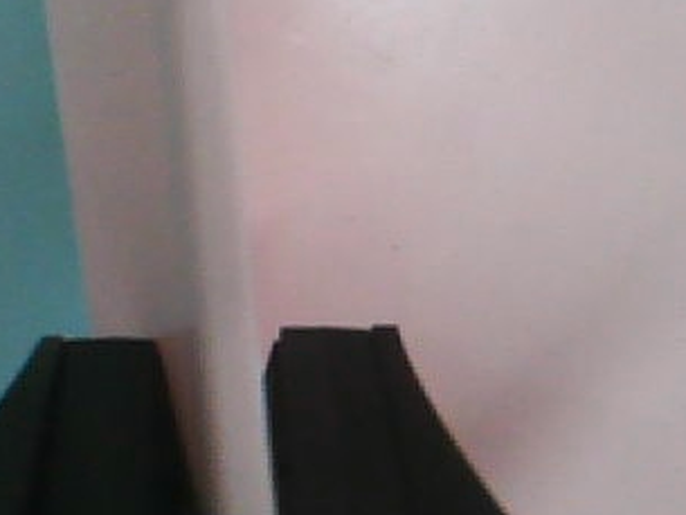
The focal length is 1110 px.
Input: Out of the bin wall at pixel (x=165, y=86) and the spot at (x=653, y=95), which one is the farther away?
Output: the spot at (x=653, y=95)
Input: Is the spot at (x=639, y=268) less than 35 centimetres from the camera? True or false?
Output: true
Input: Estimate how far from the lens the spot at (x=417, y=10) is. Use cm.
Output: 22.6 centimetres
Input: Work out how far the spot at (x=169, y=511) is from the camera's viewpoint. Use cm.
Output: 9.0 centimetres
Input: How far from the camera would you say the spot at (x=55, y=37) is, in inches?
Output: 7.7 inches
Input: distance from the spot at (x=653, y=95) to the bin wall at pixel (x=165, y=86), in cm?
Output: 16.4 centimetres
